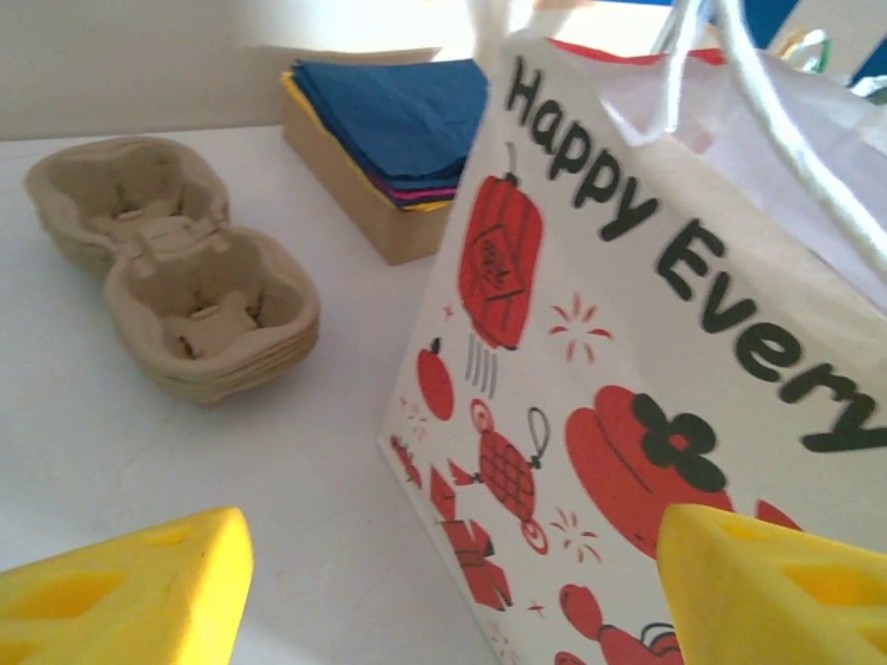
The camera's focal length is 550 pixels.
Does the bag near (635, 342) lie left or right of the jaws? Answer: right
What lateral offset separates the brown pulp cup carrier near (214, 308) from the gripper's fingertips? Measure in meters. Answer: left: 0.153 metres
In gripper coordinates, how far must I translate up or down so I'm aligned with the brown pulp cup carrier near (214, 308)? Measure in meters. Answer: down: 0.067 metres
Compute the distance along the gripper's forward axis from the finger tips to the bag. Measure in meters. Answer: approx. 0.063 metres
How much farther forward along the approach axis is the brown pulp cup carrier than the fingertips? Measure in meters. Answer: approx. 0.254 metres
